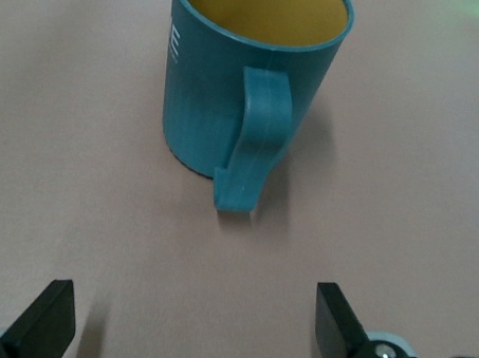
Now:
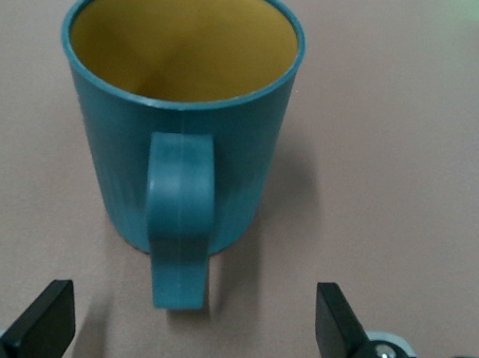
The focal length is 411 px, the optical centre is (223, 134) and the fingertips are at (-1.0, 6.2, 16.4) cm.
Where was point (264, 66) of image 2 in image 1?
[310, 29]
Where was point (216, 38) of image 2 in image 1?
[270, 4]
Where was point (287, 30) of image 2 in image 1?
[336, 1]
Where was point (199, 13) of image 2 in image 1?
out of view
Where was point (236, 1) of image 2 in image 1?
out of view
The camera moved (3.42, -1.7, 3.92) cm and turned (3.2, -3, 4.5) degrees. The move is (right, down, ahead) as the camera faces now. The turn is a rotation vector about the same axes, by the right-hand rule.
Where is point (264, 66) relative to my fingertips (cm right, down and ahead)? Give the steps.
Match in image 1: (310, 29)
Lens distortion: small
Corrected for the turn = (310, 29) rotated by (-3.2, 3, -4.5) degrees = (324, 45)
Disparity in x = 324 − 264 = 60 px
Pixels from centre = 324 − 223 = 101 px
Depth = (focal length × move right − pixels from centre × move ahead) ÷ disparity = (411 × 3.42 − 101 × 3.92) ÷ 60 = (1405.62 − 395.92) ÷ 60 = 1009.7 ÷ 60 = 16.8 cm
Right of the camera = (x − centre x) × depth ÷ focal length = (264 − 223) × 16.8 ÷ 411 = 1.7 cm
Down from the camera = (y − centre y) × depth ÷ focal length = (66 − 134) × 16.8 ÷ 411 = -2.8 cm
Offset = (right, down, depth) − fingertips = (1.7, -2.8, 16.8) − (-1.0, 6.2, 16.4) = (2.7, -9.0, 0.4) cm
If I closed now, would that point be between the fingertips? no
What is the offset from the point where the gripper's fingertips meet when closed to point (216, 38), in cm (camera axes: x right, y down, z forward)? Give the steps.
Match in image 1: (270, 4)
Lens distortion: small
Corrected for the turn = (270, 4) rotated by (-3.2, 3, -4.5) degrees = (282, 24)
Disparity in x = 282 − 216 = 66 px
Pixels from centre = 282 − 223 = 59 px
Depth = (focal length × move right − pixels from centre × move ahead) ÷ disparity = (411 × 3.42 − 59 × 3.92) ÷ 66 = (1405.62 − 231.28) ÷ 66 = 1174.34 ÷ 66 = 17.8 cm
Right of the camera = (x − centre x) × depth ÷ focal length = (216 − 223) × 17.8 ÷ 411 = -0.3 cm
Down from the camera = (y − centre y) × depth ÷ focal length = (38 − 134) × 17.8 ÷ 411 = -4.2 cm
Offset = (right, down, depth) − fingertips = (-0.3, -4.2, 17.8) − (-1.0, 6.2, 16.4) = (0.7, -10.4, 1.4) cm
If I closed now, would that point be between the fingertips? no
